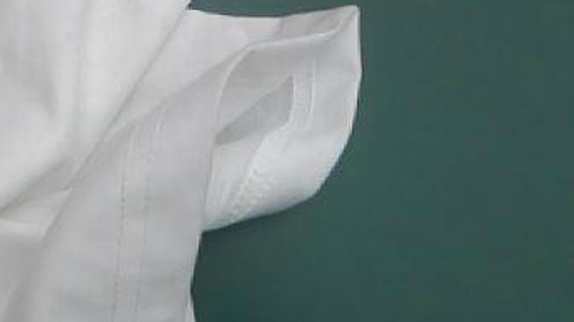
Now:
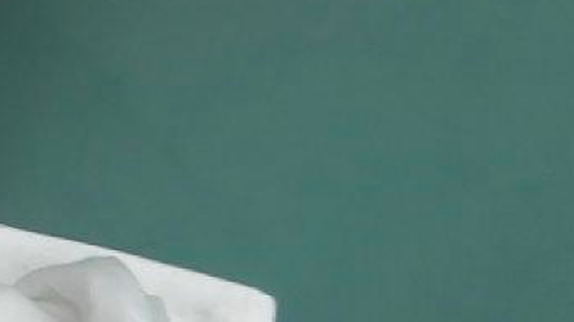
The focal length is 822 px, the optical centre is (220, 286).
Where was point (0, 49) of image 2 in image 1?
out of view
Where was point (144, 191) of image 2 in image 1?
out of view
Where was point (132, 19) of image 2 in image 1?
out of view
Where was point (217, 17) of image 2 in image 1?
out of view
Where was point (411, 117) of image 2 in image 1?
out of view
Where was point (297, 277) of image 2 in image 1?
out of view
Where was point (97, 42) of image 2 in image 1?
out of view
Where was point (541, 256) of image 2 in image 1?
out of view
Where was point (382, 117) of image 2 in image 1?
out of view
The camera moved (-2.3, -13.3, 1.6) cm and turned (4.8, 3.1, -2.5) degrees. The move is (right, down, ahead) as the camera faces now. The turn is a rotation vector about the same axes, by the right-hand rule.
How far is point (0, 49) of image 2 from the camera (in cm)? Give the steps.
Match in image 1: out of view, so can't triangulate
Estimated depth: about 22.9 cm
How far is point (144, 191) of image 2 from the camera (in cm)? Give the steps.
Match in image 1: out of view, so can't triangulate
Estimated depth: about 23.2 cm
